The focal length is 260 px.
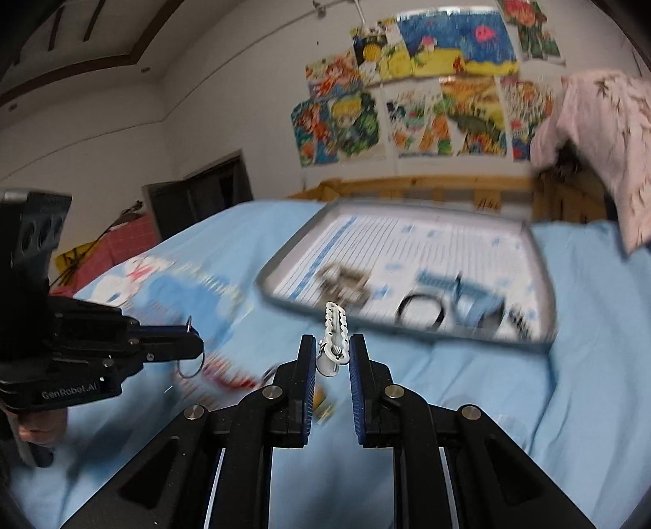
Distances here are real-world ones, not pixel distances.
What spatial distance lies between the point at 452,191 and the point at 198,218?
82.99 inches

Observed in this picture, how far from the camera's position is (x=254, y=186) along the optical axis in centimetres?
165.0

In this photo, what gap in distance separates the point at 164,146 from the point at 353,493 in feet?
9.493

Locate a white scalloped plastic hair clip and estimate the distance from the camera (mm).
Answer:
[334,330], 131 mm

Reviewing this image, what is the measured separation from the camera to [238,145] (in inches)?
61.88

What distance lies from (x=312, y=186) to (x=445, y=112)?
2.684 ft

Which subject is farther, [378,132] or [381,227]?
[378,132]

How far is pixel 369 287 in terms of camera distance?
12.11 inches

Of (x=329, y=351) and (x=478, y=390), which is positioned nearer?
(x=329, y=351)

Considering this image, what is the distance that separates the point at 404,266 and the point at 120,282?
50.4 cm

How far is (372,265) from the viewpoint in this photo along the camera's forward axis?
0.338 metres

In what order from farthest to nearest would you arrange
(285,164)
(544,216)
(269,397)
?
(285,164) → (544,216) → (269,397)

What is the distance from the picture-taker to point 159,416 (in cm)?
16.7

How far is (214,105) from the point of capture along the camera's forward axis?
4.993ft

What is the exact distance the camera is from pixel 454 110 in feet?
2.794

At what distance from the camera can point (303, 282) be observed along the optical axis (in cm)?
34.6

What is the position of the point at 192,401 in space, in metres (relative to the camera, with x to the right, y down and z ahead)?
(-0.124, 0.125, 0.190)

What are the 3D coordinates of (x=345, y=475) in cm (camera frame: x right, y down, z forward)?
(1.2, 13.4, 12.3)
